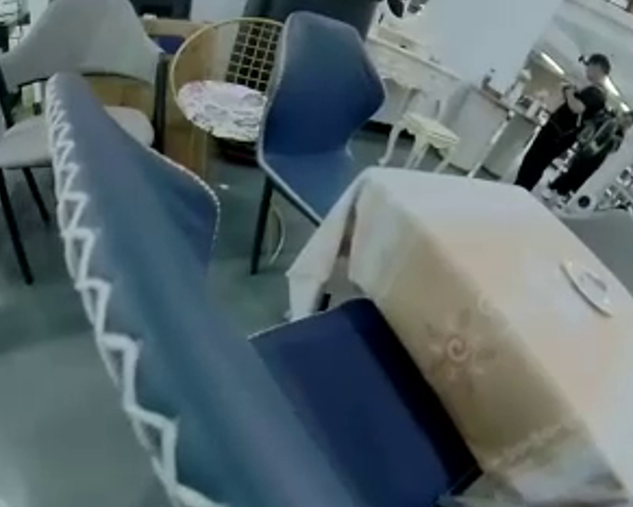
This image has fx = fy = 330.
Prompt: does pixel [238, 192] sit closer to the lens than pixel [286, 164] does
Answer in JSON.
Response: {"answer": false}

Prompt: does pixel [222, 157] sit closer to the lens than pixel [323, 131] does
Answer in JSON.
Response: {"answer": false}

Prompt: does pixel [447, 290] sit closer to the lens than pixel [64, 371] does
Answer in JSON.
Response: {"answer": true}

